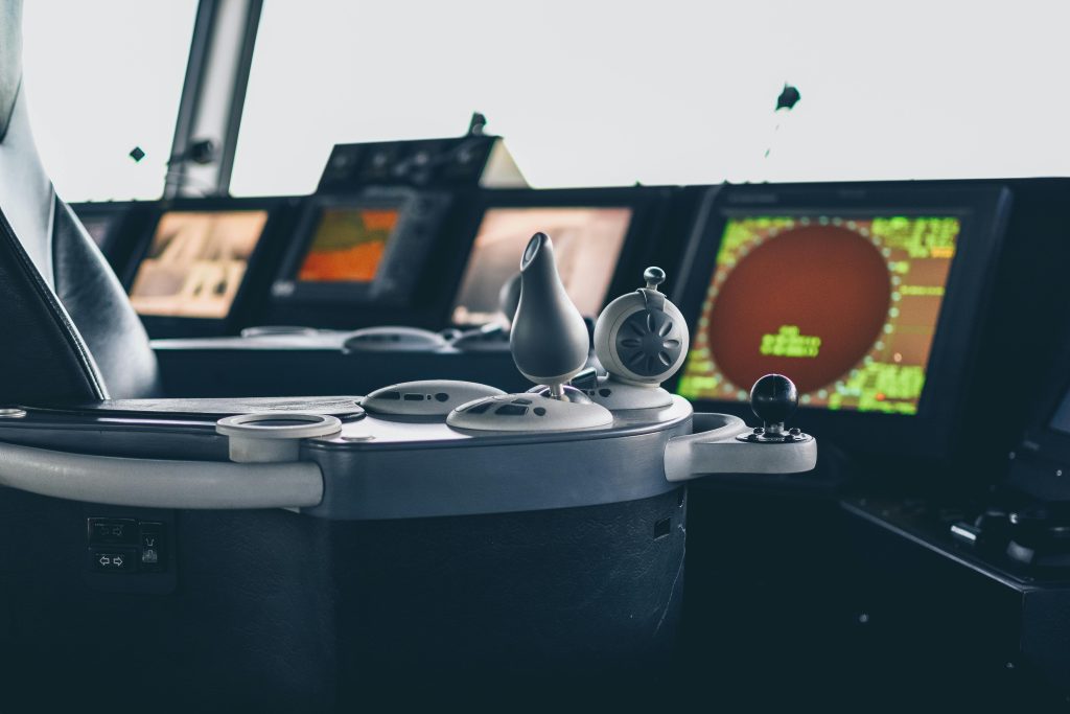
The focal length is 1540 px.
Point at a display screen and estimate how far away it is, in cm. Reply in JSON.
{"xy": [822, 309], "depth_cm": 218.9}
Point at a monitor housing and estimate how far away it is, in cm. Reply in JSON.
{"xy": [801, 345], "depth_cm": 218.9}
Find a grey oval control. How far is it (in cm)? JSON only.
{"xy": [426, 397], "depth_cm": 142.7}
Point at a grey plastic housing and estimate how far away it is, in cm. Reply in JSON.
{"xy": [528, 415], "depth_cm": 133.3}
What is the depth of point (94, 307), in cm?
174.7
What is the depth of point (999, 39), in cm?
288.7
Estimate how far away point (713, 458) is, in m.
1.401
